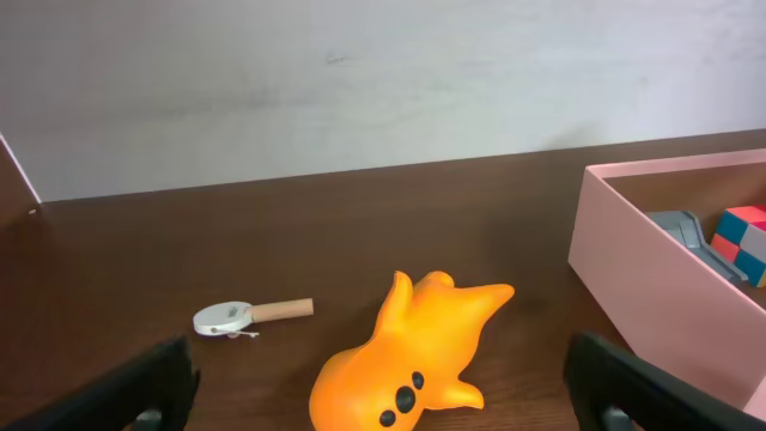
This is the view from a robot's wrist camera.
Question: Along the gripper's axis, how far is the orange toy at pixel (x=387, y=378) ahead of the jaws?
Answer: The gripper's remaining advance to be level with the orange toy at pixel (x=387, y=378) is 8.2 cm.

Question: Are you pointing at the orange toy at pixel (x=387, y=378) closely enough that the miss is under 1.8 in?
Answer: no

